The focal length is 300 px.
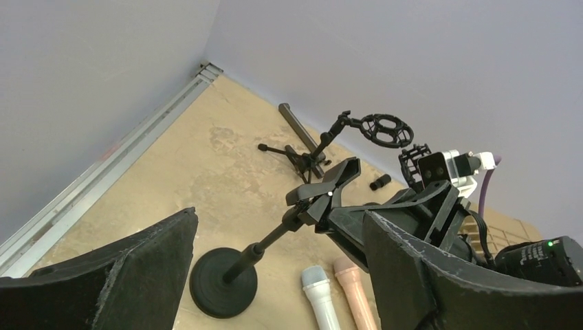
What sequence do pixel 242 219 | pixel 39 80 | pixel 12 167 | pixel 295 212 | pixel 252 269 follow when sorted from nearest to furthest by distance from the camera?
1. pixel 295 212
2. pixel 39 80
3. pixel 12 167
4. pixel 252 269
5. pixel 242 219

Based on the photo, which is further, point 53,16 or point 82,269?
point 53,16

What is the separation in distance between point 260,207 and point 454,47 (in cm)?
53.4

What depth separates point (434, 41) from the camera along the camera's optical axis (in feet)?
2.075

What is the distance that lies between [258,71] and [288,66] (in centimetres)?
8.7

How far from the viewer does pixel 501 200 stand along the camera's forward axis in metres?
0.868

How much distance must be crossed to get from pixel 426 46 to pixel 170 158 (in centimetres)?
58.6

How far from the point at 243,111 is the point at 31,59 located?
455mm

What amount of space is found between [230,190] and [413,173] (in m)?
0.353

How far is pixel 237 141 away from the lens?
0.670 metres

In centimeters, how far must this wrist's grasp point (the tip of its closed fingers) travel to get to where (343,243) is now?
11.5

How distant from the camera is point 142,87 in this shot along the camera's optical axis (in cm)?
56.4

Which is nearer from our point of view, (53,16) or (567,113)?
(53,16)

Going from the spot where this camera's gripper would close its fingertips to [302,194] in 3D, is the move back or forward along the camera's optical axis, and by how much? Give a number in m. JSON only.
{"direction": "forward", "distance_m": 0.103}

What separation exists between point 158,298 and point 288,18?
0.695m

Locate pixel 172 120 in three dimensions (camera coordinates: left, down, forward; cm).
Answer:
(26.1, -9.9, 62.3)

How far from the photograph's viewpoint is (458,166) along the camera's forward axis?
0.302 m

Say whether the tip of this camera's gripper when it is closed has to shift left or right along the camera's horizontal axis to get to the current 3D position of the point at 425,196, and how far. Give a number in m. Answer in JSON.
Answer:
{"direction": "right", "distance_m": 0.119}

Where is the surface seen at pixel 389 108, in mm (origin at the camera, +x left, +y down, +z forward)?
(-242, -152, 764)

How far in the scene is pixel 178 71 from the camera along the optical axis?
2.245 ft

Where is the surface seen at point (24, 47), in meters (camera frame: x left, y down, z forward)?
(0.271, -0.120, 0.292)

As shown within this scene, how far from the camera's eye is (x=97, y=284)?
72 mm

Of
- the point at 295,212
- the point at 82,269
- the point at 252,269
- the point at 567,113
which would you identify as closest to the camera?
the point at 82,269

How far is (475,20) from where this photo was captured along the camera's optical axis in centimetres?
58.8

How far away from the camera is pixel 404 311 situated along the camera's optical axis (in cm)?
9.3

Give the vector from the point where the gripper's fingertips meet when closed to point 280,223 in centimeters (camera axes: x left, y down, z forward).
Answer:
(2.4, 8.8, 44.8)
